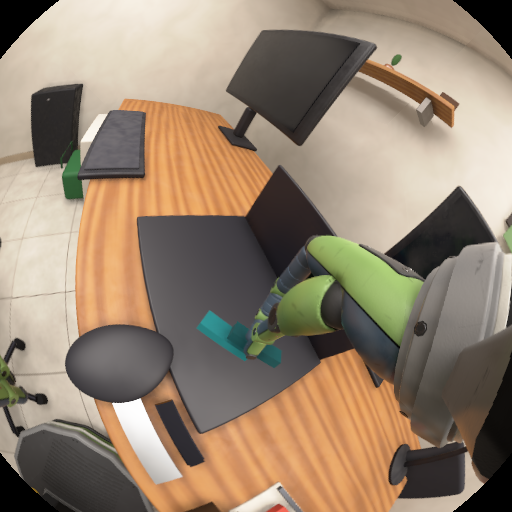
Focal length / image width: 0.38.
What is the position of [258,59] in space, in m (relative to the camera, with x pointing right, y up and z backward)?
(0.015, 1.217, -0.765)

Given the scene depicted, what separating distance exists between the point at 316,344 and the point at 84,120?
8.170 feet

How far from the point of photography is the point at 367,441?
0.306 meters

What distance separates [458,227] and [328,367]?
0.491m

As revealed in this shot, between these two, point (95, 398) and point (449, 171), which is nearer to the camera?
point (95, 398)

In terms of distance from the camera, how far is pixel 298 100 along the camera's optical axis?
636 mm

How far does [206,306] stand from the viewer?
36.1 centimetres

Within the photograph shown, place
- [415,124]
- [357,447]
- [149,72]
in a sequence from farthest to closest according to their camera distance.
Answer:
[149,72] → [415,124] → [357,447]

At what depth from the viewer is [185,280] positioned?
371 mm

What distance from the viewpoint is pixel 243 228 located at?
21.69 inches

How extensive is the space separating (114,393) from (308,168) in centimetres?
178.6

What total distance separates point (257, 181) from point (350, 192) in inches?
33.14

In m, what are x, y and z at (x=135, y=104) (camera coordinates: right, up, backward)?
(-0.788, 0.991, -0.822)

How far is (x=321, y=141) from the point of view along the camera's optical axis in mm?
1379

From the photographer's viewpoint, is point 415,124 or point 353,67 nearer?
point 353,67

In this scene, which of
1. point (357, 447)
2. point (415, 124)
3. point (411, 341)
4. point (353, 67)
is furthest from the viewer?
point (415, 124)

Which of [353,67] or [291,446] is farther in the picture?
[353,67]

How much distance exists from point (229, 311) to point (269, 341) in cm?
24.4

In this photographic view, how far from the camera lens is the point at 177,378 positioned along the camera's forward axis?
255 millimetres

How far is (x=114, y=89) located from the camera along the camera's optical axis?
3.232 ft

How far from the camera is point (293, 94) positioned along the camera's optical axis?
2.125 feet

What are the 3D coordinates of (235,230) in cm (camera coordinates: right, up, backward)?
(-5.6, 7.0, -53.0)

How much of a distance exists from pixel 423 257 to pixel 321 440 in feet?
1.687
